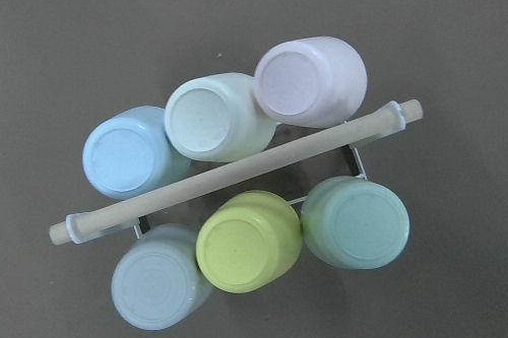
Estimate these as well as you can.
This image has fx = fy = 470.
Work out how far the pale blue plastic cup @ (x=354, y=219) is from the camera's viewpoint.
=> 31.0cm.
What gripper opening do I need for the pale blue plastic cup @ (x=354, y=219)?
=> 7.8cm.
